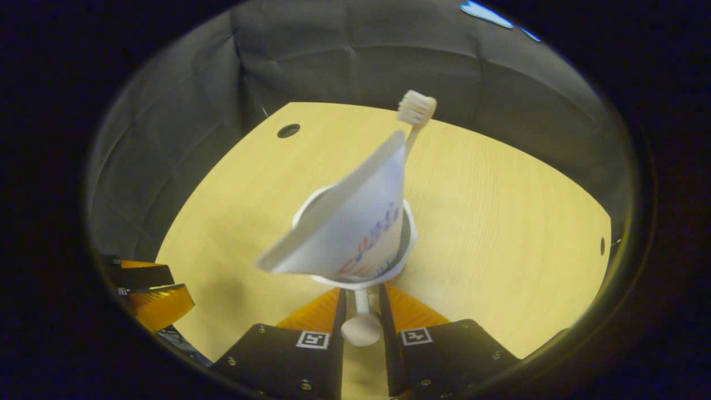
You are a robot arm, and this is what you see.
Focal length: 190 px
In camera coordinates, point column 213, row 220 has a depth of 269 millimetres.
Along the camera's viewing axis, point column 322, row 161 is 297 millimetres out.
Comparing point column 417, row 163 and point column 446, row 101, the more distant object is point column 446, row 101.
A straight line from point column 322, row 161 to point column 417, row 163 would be 156 millimetres long.
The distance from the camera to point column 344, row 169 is 279 millimetres.
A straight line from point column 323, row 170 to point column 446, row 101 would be 320 millimetres long.
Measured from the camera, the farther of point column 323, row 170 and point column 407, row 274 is point column 323, row 170.
